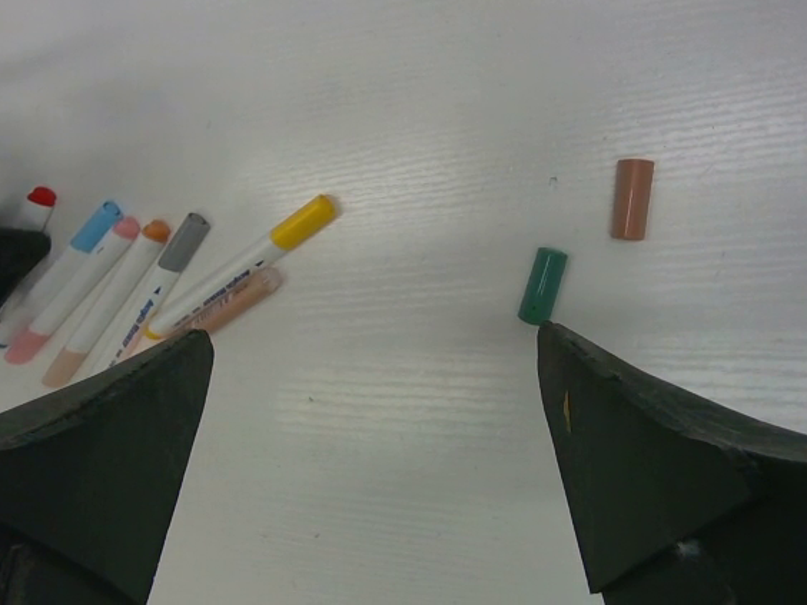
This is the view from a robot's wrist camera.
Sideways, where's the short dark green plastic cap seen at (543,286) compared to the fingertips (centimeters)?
6.6 centimeters right
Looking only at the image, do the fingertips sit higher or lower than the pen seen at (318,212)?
Lower
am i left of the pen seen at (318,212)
No
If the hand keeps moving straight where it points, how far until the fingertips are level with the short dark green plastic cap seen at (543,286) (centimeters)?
5.7 centimeters
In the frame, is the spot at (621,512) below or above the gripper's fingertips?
Below
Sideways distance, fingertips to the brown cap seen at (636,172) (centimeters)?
9.6 centimeters right
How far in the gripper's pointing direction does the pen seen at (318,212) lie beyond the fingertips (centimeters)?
10.0 centimeters
